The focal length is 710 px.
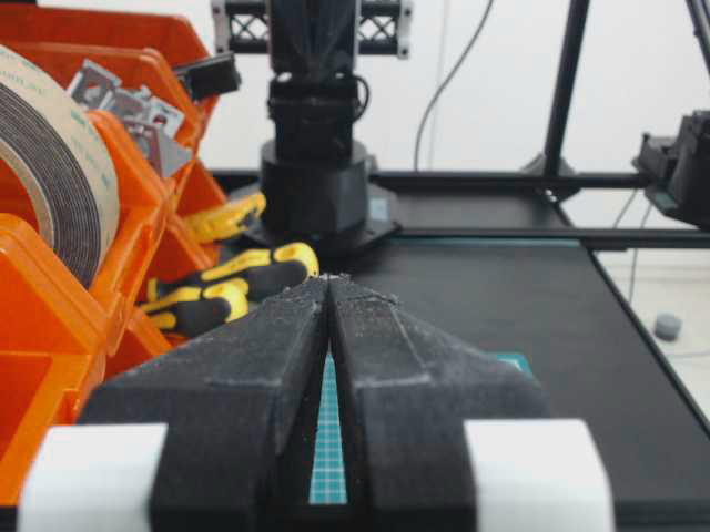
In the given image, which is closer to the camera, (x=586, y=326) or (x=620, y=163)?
(x=586, y=326)

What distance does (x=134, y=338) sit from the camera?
1.112ft

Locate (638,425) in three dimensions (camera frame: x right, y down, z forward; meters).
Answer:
(0.234, 0.129, 0.556)

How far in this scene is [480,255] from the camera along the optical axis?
2.619 ft

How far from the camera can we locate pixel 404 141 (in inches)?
74.67

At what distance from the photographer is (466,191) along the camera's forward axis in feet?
3.28

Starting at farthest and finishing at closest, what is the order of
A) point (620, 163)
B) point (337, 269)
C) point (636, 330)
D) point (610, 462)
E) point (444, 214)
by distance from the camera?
point (620, 163), point (444, 214), point (337, 269), point (636, 330), point (610, 462)

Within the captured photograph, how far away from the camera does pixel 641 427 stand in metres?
0.55

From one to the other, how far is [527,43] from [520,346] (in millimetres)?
1372

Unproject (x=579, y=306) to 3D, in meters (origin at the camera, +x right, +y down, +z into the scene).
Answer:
(0.238, 0.045, 0.708)

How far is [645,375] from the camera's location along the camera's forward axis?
612mm

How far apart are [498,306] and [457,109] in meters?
1.26

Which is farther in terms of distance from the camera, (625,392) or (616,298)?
(616,298)

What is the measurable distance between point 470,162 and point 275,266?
163.5 centimetres

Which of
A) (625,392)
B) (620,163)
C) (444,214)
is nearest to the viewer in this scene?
(625,392)

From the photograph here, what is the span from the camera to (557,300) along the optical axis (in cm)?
71.8

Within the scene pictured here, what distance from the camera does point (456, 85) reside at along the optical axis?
6.019 ft

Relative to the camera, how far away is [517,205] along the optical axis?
0.96 meters

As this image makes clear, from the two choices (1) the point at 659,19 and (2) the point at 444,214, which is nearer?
(2) the point at 444,214

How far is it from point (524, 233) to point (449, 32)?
1055 mm

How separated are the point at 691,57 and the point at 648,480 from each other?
5.658 ft

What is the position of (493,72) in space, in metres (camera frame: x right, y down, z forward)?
(0.393, -0.492, 1.834)
